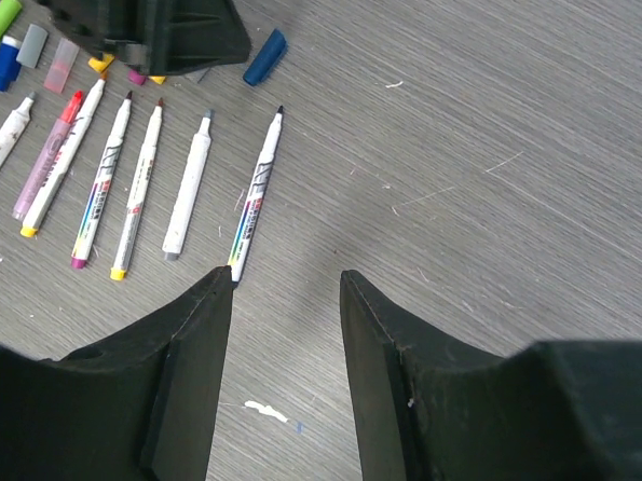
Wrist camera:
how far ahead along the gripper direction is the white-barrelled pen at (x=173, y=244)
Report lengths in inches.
4.0
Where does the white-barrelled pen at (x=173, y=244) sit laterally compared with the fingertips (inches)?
left 3.2
